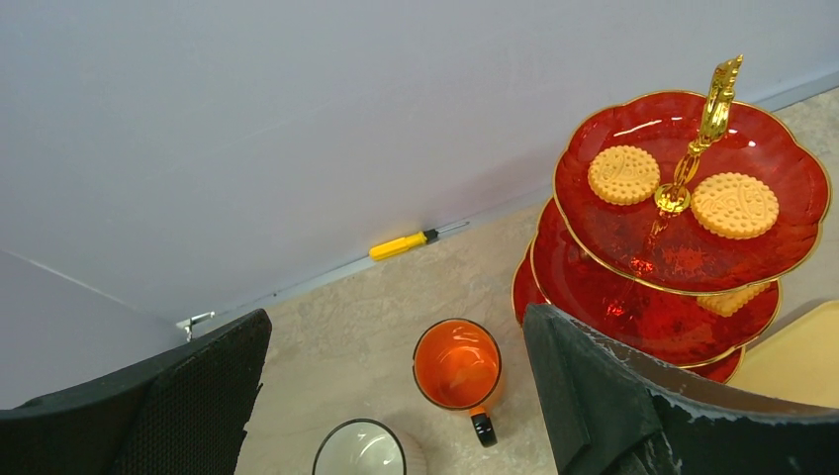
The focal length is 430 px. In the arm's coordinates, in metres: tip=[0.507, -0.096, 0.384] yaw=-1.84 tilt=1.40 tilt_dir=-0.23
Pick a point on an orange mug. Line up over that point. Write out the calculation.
Orange mug: pixel (458, 378)
Going straight down, the gripper lands at: (490, 434)
Gap right in the image ~ -0.038 m
Gap up in the image ~ 0.068 m
Image right, in the arm's axes = (cos(yaw), sin(yaw)) = (cos(-1.84), sin(-1.84)) = (-0.266, -0.964)
Image up, in the arm's axes = (-sin(yaw), cos(yaw)) = (0.964, -0.266)
Move = gap right * image right + gap up * image up = -0.038 * (-0.266, -0.964) + 0.068 * (0.964, -0.266) = (0.076, 0.019) m
Goal = tip + move = (0.507, -0.096) + (0.076, 0.019) = (0.583, -0.077) m
Distance to move = sqrt(0.076**2 + 0.019**2) = 0.078 m
Lined up before moving (within 0.02 m)? 0.078 >= 0.02, so no
